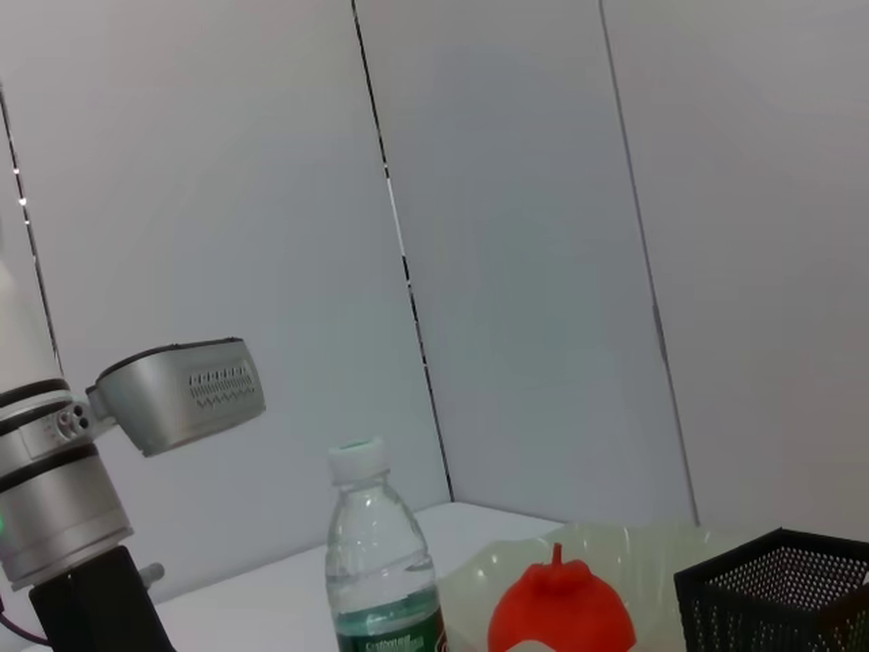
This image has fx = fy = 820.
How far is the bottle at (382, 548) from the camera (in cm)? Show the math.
Actual size ≈ 5.3 cm
Edge pixels: (327, 557), (425, 542)
Apparent size = √((425 - 327)² + (557 - 542)²) = 99 px
Depth = focal length × actual size / apparent size = 820 × 5.3 / 99 = 43.9 cm
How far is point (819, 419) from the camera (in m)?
0.577
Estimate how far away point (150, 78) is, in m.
0.885
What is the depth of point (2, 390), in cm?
37.5
